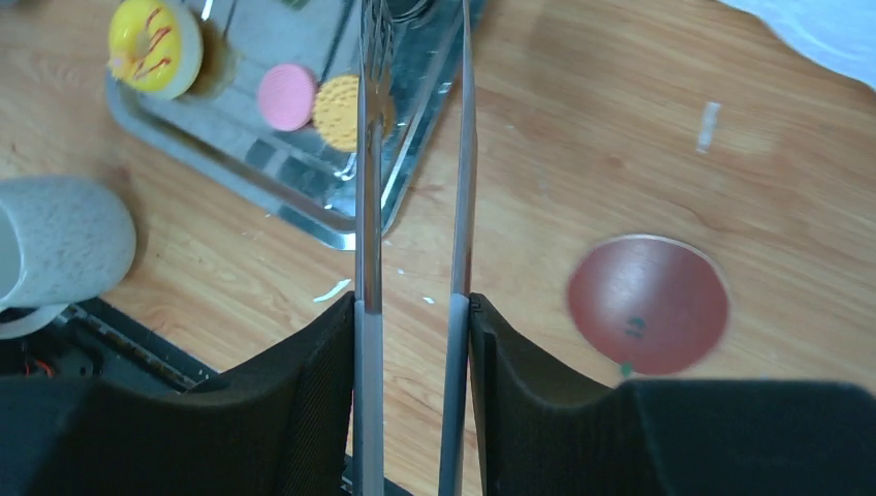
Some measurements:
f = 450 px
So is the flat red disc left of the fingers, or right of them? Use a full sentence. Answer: With the gripper as reference, the flat red disc sits to the right.
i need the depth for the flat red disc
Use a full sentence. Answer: From the viewpoint of this photo, the flat red disc is 254 mm away.
